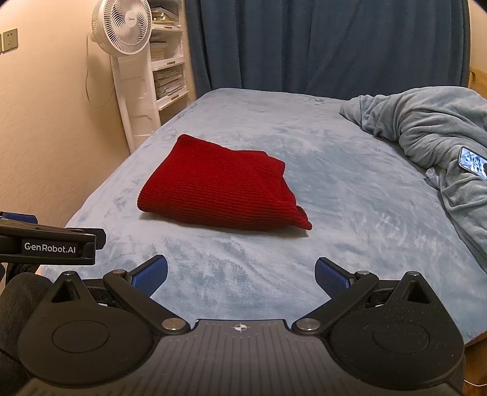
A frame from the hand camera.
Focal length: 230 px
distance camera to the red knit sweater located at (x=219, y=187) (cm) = 41.6
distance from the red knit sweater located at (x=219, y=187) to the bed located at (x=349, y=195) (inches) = 12.6
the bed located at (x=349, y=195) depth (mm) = 518
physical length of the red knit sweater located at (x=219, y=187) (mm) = 302
